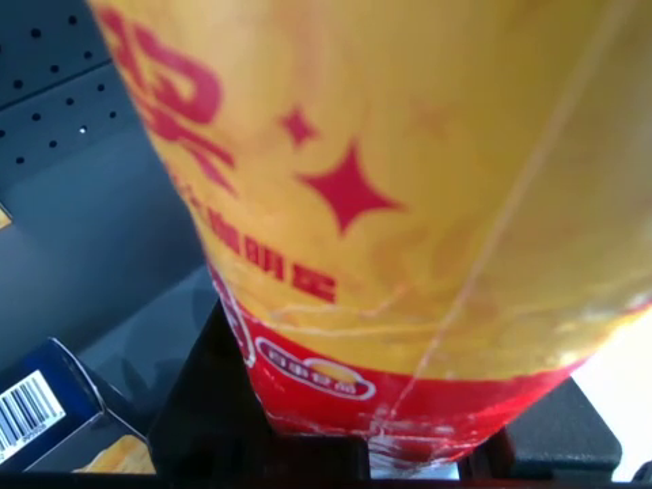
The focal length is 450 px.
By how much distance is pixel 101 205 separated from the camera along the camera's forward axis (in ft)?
1.20

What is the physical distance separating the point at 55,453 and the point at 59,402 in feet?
0.05

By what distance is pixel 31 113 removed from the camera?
1.148 ft

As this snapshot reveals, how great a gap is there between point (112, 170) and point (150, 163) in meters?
0.03

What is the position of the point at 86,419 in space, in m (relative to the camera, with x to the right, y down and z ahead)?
(-0.082, 0.060, 0.149)

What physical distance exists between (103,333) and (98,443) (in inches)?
6.69

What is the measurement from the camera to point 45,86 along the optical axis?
35.0 cm

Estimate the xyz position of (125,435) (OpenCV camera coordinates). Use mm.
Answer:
(-78, 75, 170)

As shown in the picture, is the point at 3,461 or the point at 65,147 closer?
the point at 3,461

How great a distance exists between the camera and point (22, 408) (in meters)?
0.15

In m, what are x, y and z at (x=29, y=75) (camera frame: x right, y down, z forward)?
(-0.229, -0.130, 0.337)

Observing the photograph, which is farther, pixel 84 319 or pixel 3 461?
pixel 84 319

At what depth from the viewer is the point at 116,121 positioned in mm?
412

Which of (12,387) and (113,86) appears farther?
(113,86)

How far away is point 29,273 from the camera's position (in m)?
0.32

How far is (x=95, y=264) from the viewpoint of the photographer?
1.103 feet

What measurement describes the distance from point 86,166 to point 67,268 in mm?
104

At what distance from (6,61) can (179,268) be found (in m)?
0.20

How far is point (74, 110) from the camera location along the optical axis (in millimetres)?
376

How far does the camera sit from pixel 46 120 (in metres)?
0.36

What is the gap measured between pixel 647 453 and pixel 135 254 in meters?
0.52
